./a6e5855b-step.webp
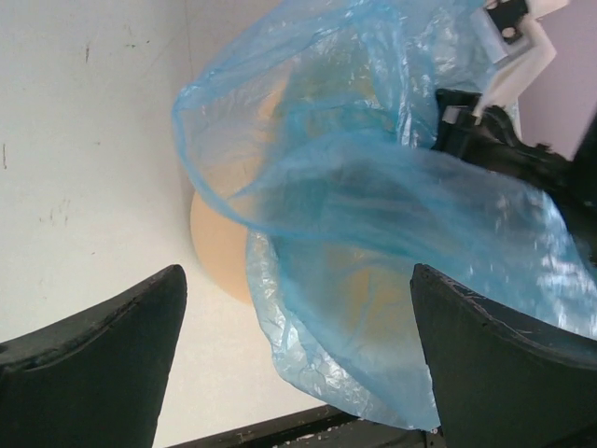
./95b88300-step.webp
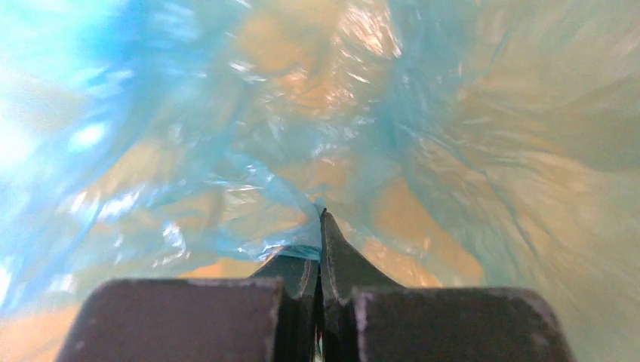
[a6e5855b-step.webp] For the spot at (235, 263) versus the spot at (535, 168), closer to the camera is the spot at (535, 168).
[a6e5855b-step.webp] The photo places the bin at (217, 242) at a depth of 48.3 centimetres.
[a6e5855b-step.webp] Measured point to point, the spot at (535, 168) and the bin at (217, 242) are 35.1 centimetres apart.
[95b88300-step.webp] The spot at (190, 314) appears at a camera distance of 3.1 centimetres.
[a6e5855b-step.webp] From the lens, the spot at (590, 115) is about 76.3 centimetres away.
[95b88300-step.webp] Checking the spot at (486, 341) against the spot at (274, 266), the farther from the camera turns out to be the spot at (274, 266).
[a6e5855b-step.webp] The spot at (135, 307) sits 10.3 centimetres from the camera.
